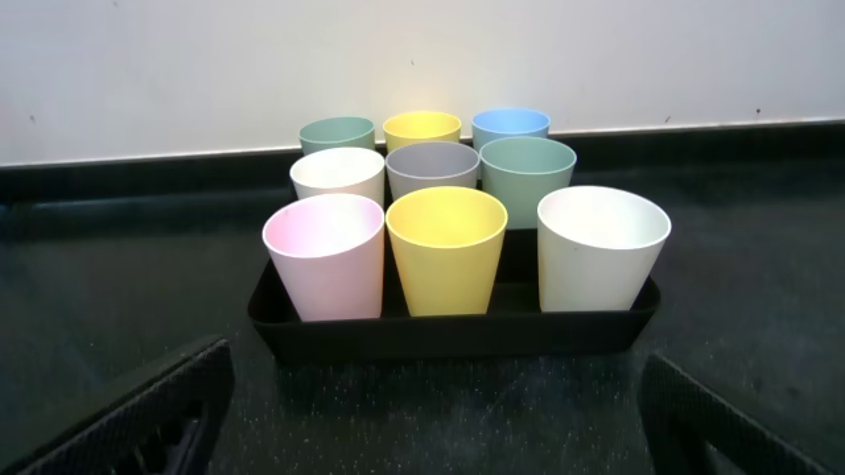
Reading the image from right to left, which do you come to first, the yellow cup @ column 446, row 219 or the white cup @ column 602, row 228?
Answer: the white cup
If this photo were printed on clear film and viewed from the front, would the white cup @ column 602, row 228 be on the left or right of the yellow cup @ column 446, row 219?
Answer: right
